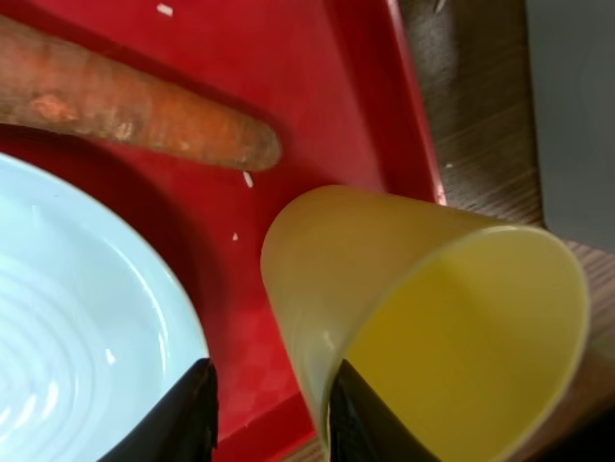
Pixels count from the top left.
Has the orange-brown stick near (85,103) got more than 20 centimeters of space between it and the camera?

no

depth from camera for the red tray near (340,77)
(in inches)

6.0 inches

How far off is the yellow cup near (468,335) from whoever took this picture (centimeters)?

13.7 centimeters

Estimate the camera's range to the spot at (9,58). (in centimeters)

9.2 centimeters

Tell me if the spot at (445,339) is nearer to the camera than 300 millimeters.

yes

